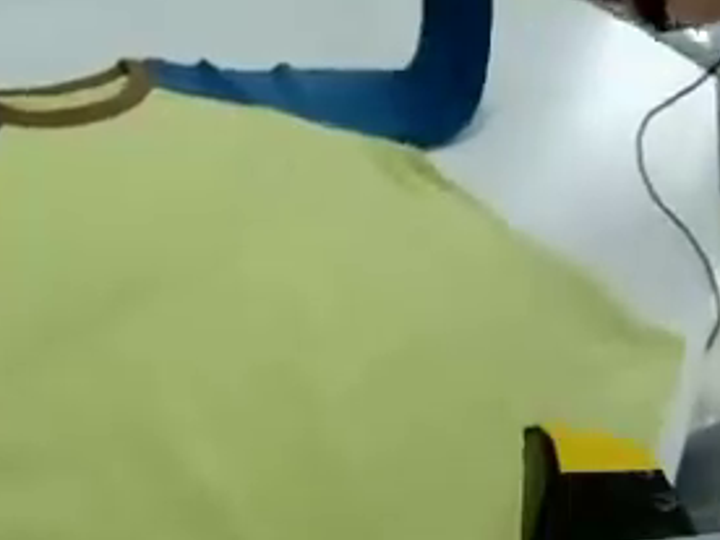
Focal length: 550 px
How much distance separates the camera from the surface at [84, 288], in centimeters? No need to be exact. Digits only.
22
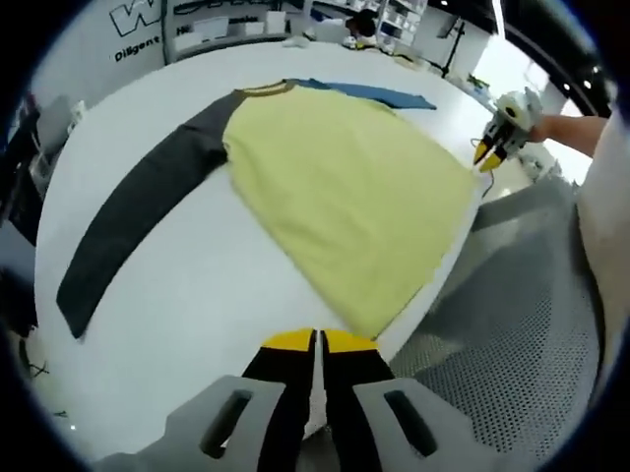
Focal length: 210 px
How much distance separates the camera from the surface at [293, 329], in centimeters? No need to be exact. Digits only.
15
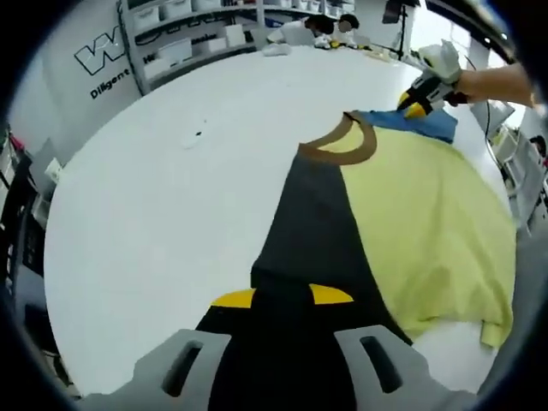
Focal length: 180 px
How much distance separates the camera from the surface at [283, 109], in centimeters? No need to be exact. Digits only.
27
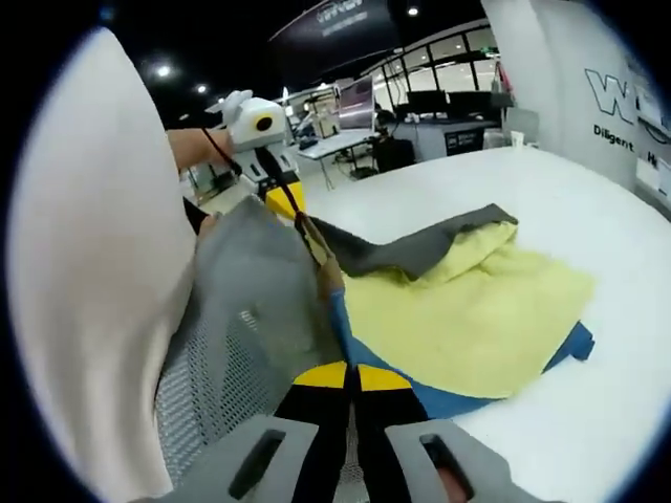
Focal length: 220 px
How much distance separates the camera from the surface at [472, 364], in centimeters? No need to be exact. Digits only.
19
